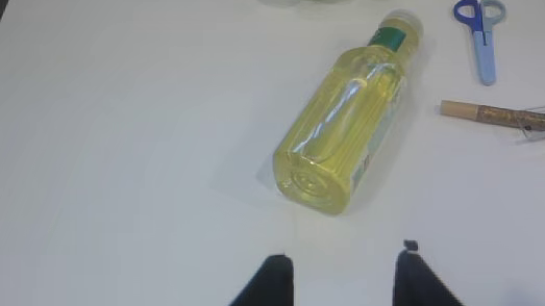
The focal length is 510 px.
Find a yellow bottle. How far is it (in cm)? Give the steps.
Pixel: (344, 125)
Opposite edges: (317, 89), (388, 126)
Apparent span = sqrt((388 - 317)^2 + (126 - 89)^2) = 80 px
Physical span: about 6.4 cm
Depth = focal length * physical span / apparent span = 510 * 6.4 / 80 = 40.8 cm
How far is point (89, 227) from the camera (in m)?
0.39
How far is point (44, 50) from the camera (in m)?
0.51
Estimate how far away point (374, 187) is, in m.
0.41
